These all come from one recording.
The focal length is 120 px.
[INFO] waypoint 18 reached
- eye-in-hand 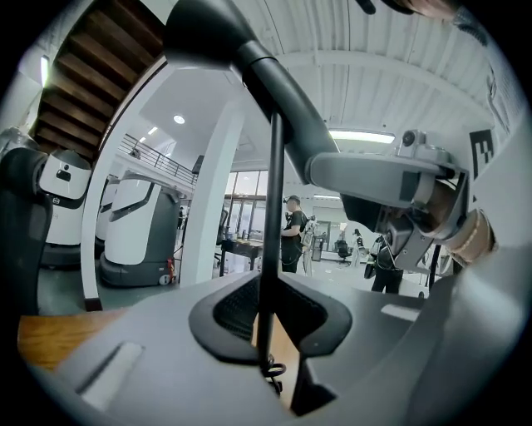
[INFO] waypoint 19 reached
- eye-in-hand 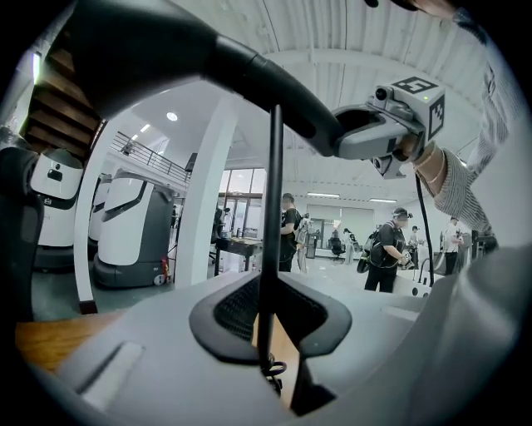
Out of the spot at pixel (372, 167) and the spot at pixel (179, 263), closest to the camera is the spot at pixel (179, 263).
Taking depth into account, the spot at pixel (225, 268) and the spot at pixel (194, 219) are 93.4cm apart.
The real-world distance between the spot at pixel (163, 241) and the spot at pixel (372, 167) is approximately 445.5cm.
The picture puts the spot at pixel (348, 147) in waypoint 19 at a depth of 10.4cm.
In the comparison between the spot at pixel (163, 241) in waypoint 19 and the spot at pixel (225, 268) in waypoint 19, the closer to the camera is the spot at pixel (163, 241) in waypoint 19.
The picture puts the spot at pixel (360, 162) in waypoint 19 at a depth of 261.0cm.
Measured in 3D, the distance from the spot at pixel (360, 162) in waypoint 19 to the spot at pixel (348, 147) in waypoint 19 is 357.9cm.
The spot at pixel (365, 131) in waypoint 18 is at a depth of 134.9cm.
